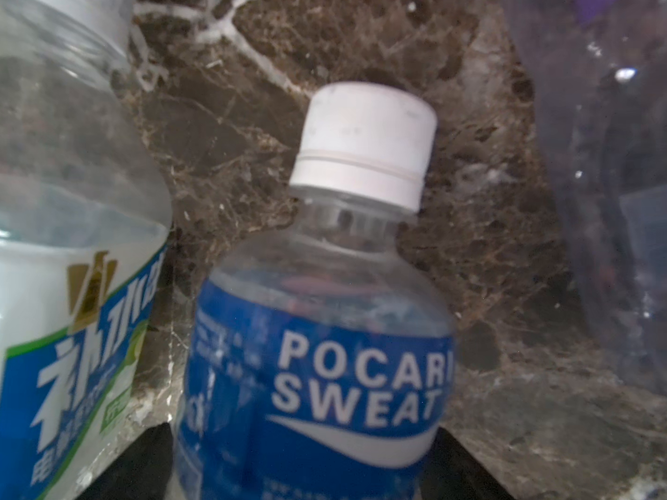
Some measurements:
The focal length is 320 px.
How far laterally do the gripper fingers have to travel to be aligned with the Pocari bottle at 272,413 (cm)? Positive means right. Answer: -0.3
